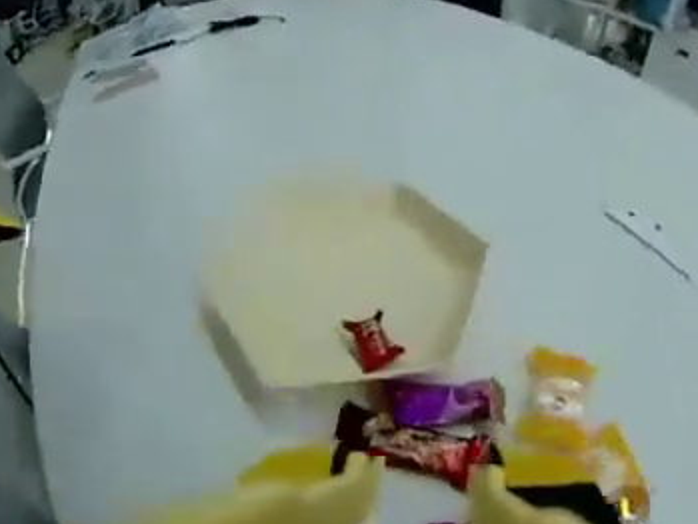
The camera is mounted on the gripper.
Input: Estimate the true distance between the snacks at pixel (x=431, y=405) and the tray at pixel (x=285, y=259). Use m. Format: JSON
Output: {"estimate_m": 0.17}
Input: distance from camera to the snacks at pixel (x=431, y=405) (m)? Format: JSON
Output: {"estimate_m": 0.24}
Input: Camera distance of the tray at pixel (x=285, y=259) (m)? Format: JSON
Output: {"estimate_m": 0.35}
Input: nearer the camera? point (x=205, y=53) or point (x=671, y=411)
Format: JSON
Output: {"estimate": "point (x=671, y=411)"}
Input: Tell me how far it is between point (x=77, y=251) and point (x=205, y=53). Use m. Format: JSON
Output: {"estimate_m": 0.63}
